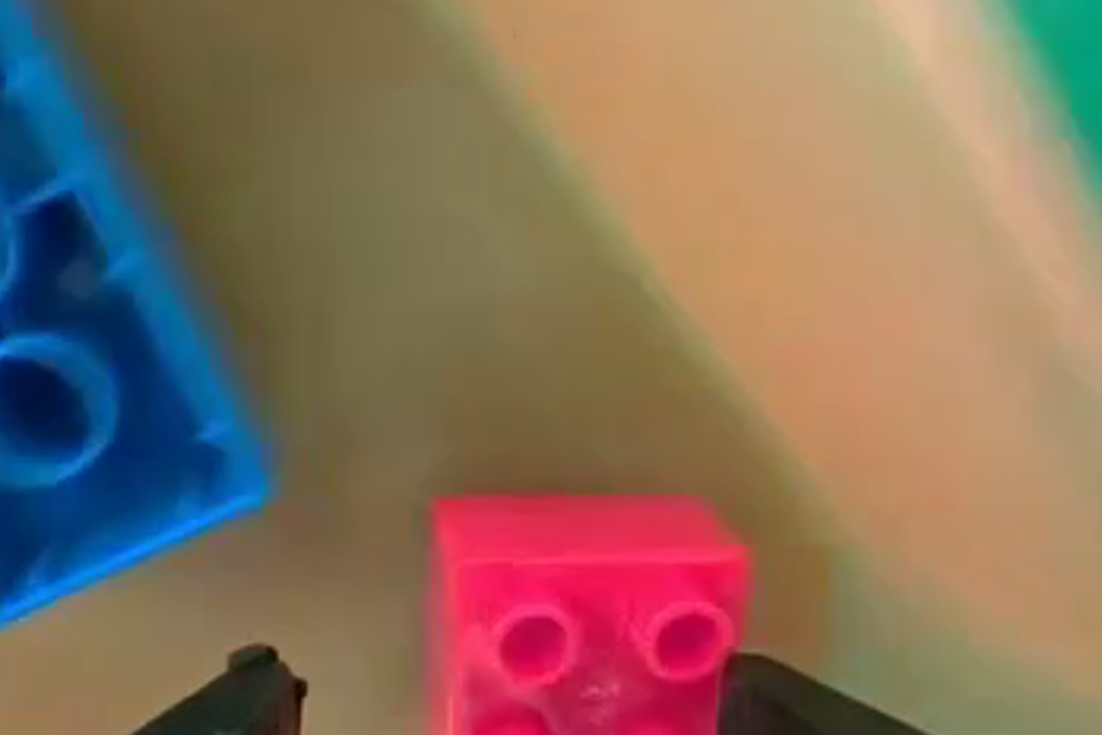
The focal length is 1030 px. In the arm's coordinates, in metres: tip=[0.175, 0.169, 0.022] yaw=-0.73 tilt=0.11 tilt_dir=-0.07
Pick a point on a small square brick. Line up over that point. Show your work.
Small square brick: at (587, 654)
Spot straight below the gripper: (516, 695)
Gap right in the image ≈ 0.007 m
Gap up in the image ≈ 0.004 m
Image right, in the arm's axes = (cos(yaw), sin(yaw)) = (cos(-0.73), sin(-0.73)) = (0.745, -0.667)
Image up, in the arm's axes = (-sin(yaw), cos(yaw)) = (0.667, 0.745)
Move = gap right · image right + gap up · image up = 0.007 · (0.745, -0.667) + 0.004 · (0.667, 0.745) = (0.008, -0.002) m
Target = tip + move = (0.175, 0.169) + (0.008, -0.002) = (0.183, 0.167) m
Distance to move = √(0.008² + (-0.002)²) = 0.008 m
Lined up before the move (within 0.02 m)? 0.008 < 0.02, so yes
